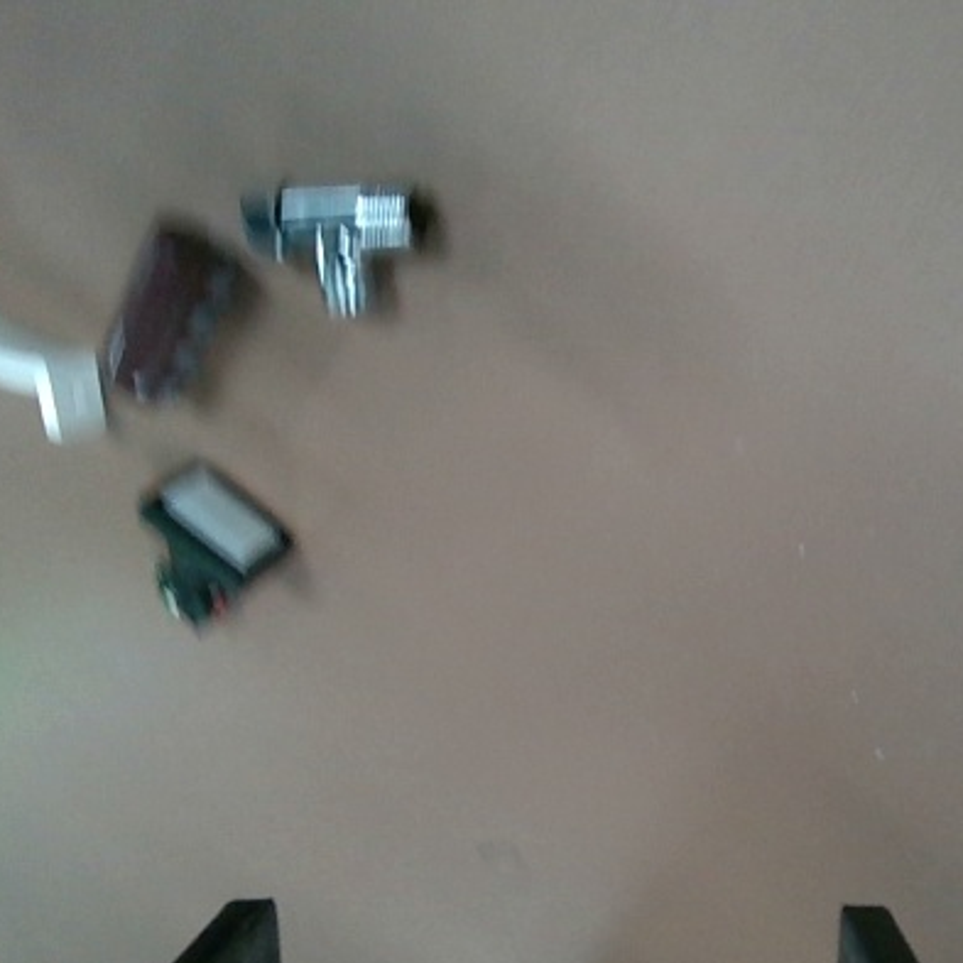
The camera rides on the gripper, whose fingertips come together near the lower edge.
The move that takes the tool tip to the silver fitting, in its own frame, is 7 centimetres to the left, 17 centimetres up and 15 centimetres forward.
